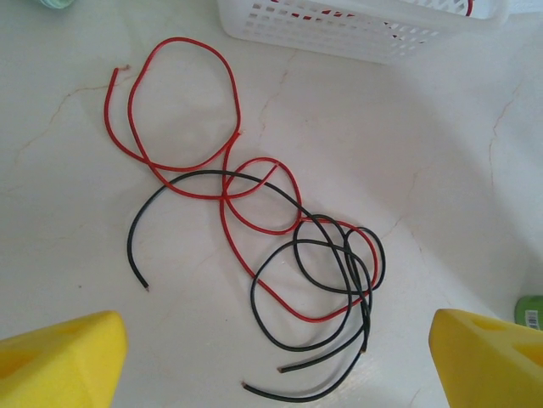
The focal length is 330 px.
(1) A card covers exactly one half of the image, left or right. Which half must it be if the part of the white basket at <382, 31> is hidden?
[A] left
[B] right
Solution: B
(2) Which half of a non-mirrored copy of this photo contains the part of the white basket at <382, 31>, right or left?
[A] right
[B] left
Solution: A
